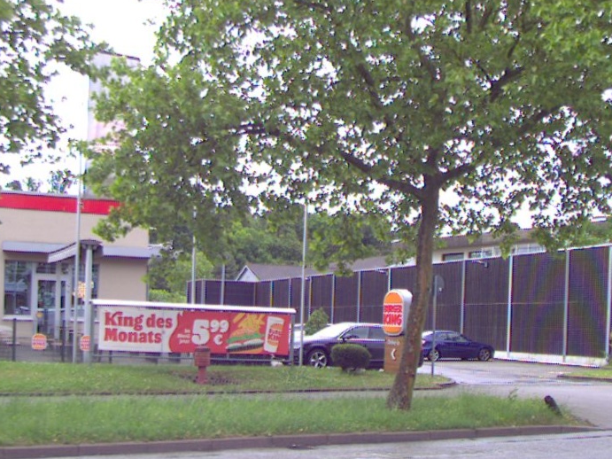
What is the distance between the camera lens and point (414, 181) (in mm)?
17071

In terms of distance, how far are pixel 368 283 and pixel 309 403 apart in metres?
41.2

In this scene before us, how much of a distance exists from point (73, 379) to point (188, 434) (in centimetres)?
614

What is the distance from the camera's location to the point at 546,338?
39.9 metres

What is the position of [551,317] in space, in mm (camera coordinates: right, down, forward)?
(10853, 3832, 39643)

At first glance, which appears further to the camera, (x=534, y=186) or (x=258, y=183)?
(x=534, y=186)

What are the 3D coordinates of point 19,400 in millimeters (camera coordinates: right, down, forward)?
(-4335, 2466, 12724)

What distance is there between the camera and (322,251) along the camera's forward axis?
752 inches

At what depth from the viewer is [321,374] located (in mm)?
21127

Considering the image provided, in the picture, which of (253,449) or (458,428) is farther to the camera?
(458,428)

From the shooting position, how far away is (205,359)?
22.0 metres

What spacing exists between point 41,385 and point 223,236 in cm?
540

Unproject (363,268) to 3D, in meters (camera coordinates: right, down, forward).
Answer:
(3.61, 2.52, 56.83)

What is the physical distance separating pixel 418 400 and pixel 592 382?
35.5 ft

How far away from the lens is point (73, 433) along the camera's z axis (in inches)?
453

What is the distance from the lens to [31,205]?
29757 mm

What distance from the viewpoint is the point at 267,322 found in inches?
887

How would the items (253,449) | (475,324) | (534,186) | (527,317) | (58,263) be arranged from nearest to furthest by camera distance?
(253,449) → (534,186) → (58,263) → (527,317) → (475,324)

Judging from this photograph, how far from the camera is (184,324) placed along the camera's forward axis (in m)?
21.6

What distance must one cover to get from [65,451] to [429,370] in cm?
1369

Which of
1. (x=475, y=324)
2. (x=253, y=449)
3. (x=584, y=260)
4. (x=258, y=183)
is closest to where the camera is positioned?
(x=253, y=449)

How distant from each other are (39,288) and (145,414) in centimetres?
1805

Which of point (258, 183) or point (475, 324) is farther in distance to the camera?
point (475, 324)
